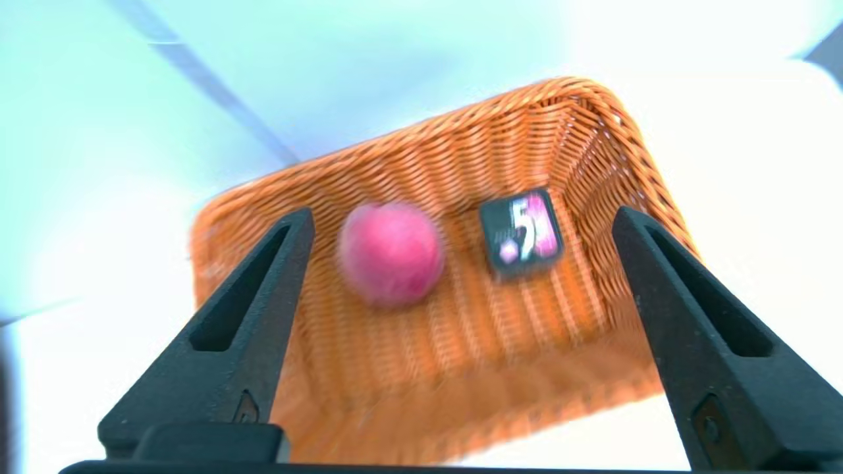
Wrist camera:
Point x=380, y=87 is 12.6 centimeters above the table.
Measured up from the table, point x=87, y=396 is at 0.0 centimeters.
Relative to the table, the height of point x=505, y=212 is 9.6 centimeters.
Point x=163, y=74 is 18.6 centimeters above the table.
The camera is 33.6 centimeters above the table.
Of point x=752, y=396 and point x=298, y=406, point x=298, y=406 is lower.
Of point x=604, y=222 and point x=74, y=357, point x=604, y=222 is higher.
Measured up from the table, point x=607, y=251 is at 3.3 centimeters.
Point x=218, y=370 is 26.7 centimeters above the table.
